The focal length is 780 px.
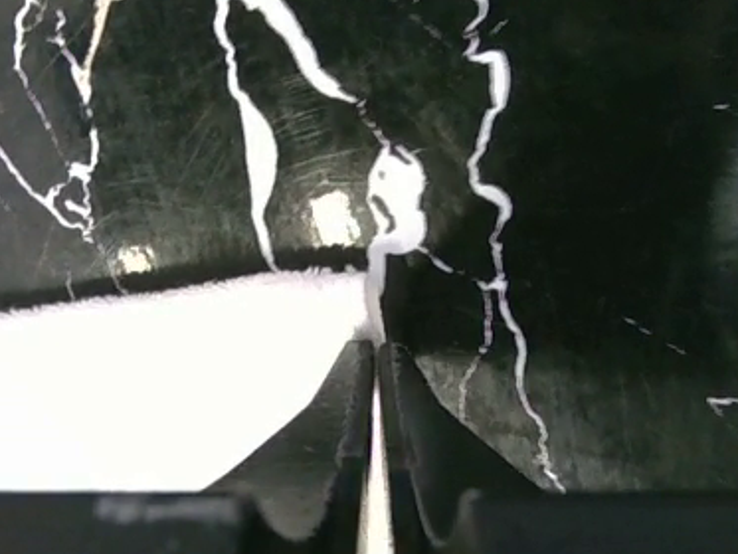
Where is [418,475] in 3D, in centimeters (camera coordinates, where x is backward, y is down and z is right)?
(-8.4, 2.2, 0.5)

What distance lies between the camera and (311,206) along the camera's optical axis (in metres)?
0.151

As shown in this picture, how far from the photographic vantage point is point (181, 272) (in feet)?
0.542

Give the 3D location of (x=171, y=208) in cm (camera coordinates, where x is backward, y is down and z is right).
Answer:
(-16.0, -1.4, -4.1)

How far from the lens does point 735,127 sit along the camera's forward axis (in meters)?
0.124

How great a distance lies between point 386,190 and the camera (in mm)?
146

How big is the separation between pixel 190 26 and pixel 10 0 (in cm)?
4.0

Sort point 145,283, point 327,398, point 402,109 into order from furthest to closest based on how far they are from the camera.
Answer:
point 145,283, point 402,109, point 327,398

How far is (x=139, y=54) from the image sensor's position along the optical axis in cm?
14.9

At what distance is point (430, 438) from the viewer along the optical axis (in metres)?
0.096

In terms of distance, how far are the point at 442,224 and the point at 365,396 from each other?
0.042 m

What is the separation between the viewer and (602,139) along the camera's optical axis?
0.430 feet

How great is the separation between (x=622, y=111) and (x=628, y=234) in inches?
0.86

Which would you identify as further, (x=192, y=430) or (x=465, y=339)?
(x=192, y=430)

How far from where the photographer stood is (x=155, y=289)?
16.9 cm

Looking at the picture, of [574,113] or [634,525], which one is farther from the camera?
[574,113]

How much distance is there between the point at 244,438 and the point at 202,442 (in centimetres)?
1.1

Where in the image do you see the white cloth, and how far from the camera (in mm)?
(40, 370), 186 mm
